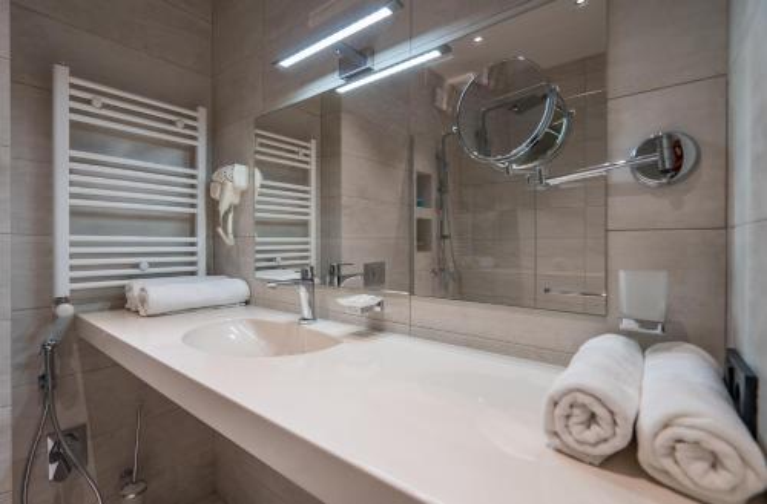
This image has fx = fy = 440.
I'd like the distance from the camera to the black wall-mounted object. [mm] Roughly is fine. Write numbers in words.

four hundred eighty-four millimetres

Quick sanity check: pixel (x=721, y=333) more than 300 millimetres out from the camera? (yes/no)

yes

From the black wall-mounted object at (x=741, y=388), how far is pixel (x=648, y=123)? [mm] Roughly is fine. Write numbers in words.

four hundred twenty-five millimetres

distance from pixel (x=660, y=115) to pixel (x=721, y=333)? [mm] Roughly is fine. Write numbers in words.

three hundred forty-eight millimetres

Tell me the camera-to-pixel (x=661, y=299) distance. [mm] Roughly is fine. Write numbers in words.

six hundred seventy-eight millimetres

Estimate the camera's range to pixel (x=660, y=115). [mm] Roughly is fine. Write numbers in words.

six hundred ninety-five millimetres

